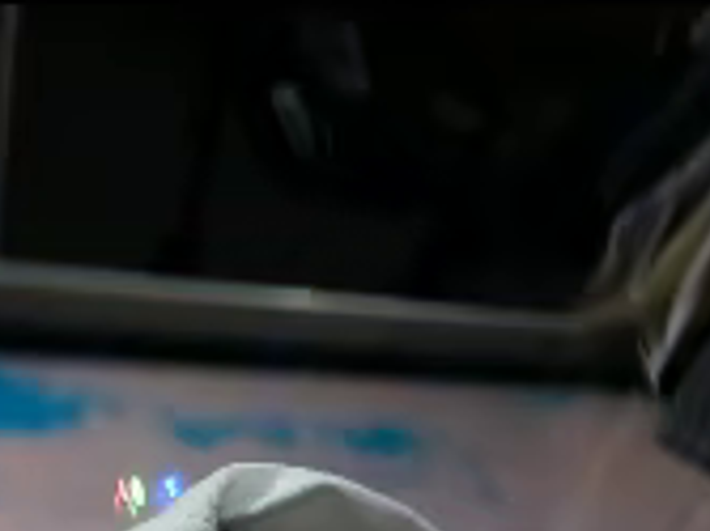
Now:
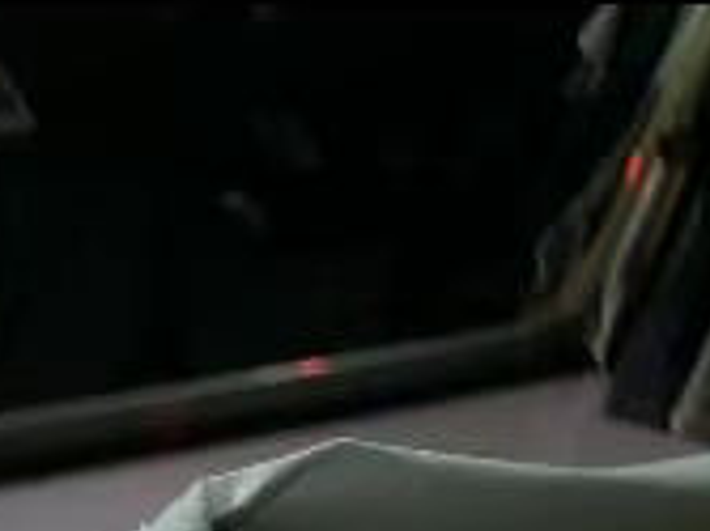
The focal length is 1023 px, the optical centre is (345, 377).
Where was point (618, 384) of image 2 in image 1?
[672, 411]
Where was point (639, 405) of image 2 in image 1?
[694, 432]
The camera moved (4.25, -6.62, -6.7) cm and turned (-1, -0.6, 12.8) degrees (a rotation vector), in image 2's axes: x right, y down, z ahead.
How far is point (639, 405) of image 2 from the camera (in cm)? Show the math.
Same point in image 1: (694, 432)
Lens distortion: small
Corrected for the turn = (694, 432) rotated by (1, 0.6, -12.8) degrees = (707, 334)
Shift in y = 334 − 405 = -71 px
Pixels from centre = 334 − 377 = -43 px
Depth = (focal length × move down − pixels from centre × move ahead) / shift = (1023 × (-6.62) − (-43) × (-6.7)) / (-71) = (-6772.26 − 288.1) / (-71) = -7060.36 / (-71) = 99.4 cm
